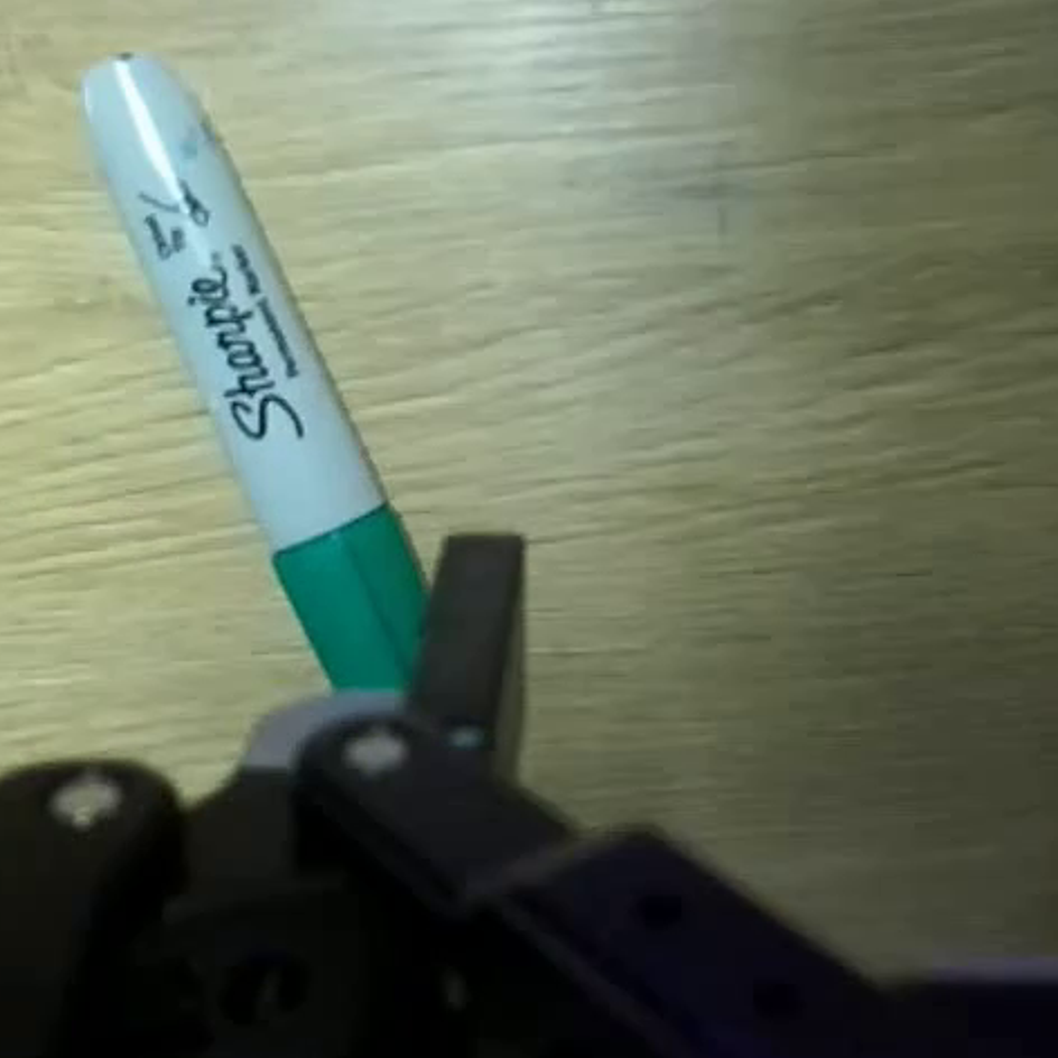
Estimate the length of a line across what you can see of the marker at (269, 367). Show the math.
Actual span ≈ 2.2 cm
Endpoints: (202, 398), (317, 347)
Span in pixels = √((317 − 202)² + (398 − 347)²) = 126 px
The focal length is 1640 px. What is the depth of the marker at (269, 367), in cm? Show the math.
Depth = focal length × actual span / span in pixels = 1640 × 2.2 / 126 = 28.6 cm
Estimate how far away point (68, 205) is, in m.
0.297
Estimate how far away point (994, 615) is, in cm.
30.4
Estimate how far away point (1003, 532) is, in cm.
30.2
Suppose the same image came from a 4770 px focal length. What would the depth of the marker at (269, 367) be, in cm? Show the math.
Depth = focal length × actual span / span in pixels = 4770 × 2.2 / 126 = 83.3 cm
